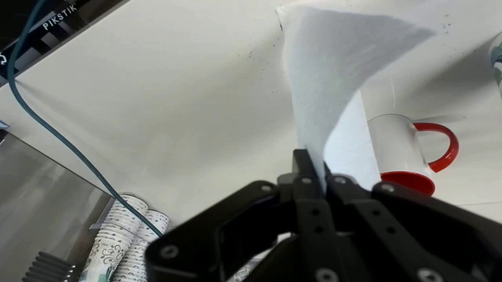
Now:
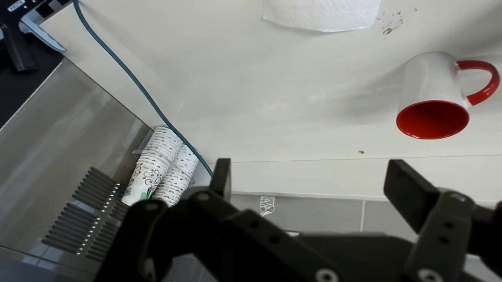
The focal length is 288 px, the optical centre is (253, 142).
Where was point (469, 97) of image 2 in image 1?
[431, 164]
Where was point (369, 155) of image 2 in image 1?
hidden
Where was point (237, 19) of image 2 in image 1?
[185, 92]
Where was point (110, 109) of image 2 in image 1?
[63, 184]
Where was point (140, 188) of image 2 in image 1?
[98, 269]
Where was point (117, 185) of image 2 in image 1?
[73, 267]
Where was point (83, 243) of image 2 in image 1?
out of view
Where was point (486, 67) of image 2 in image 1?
[443, 130]
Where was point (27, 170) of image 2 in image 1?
out of view
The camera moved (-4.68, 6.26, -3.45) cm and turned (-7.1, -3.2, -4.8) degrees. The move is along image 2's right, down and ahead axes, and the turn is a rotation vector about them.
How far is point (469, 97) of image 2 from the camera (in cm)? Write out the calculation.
In image 1: (431, 164)
Lens distortion: small
Corrected for the turn = (431, 164) rotated by (7.1, 3.2, 4.8) degrees = (452, 144)
Parallax in y = 144 - 97 = 47 px
Pixels from centre = 144 - 142 = 2 px
Depth = (focal length * move down - pixels from centre * move ahead) / parallax = (288 * 6.26 - 2 * (-3.45)) / 47 = (1802.88 - (-6.9)) / 47 = 1809.78 / 47 = 38.5 cm
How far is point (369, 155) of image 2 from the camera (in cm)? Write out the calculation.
In image 1: hidden, so can't triangulate
Depth by eye ~ 70.5 cm
